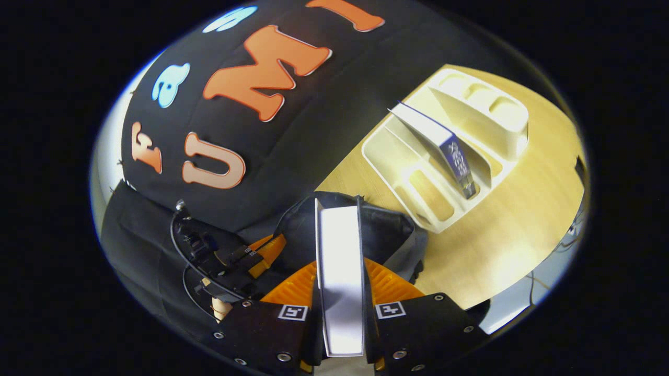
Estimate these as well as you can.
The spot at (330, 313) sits 3.6 inches from the camera.
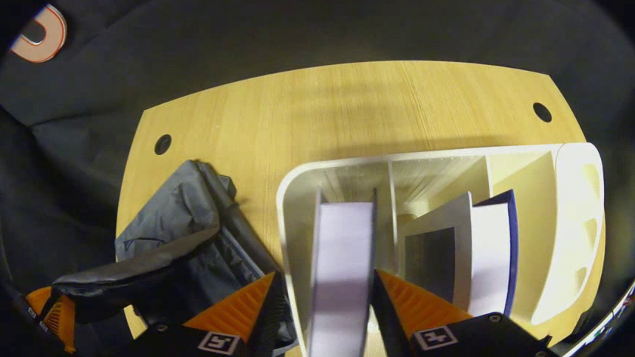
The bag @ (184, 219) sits 12.8 inches from the camera.
